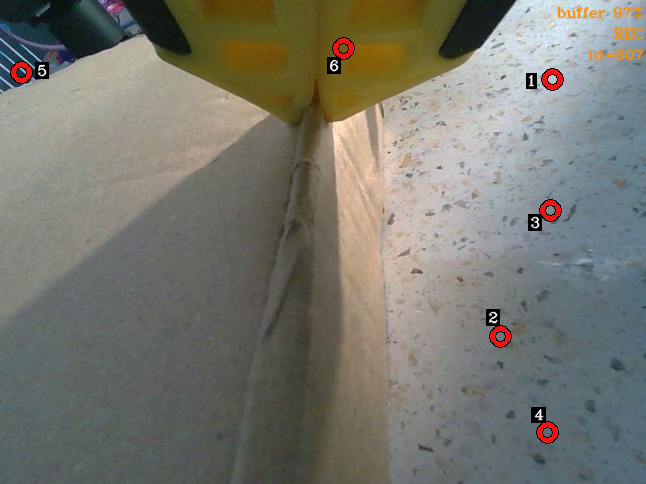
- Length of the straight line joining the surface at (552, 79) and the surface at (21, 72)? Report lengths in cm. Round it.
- A string stretched from the surface at (552, 79) to the surface at (21, 72) would measure 80 centimeters.
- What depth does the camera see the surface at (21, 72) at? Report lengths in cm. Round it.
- The photo places the surface at (21, 72) at a depth of 64 centimeters.
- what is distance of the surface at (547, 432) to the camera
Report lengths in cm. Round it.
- From the viewpoint of this photo, the surface at (547, 432) is 7 centimeters away.
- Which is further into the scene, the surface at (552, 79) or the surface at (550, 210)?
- Of the surface at (552, 79) and the surface at (550, 210), the more distant from the viewpoint is the surface at (552, 79).
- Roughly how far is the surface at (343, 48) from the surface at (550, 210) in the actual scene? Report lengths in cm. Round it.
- Taking depth into account, the surface at (343, 48) and the surface at (550, 210) are 7 centimeters apart.
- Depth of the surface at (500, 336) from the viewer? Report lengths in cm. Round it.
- The z-distance from the camera to the surface at (500, 336) is 9 centimeters.
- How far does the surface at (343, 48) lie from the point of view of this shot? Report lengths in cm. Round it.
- The estimated depth of the surface at (343, 48) from the camera is 6 centimeters.
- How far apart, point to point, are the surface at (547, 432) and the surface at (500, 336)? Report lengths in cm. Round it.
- The distance from the surface at (547, 432) to the surface at (500, 336) is 2 centimeters.
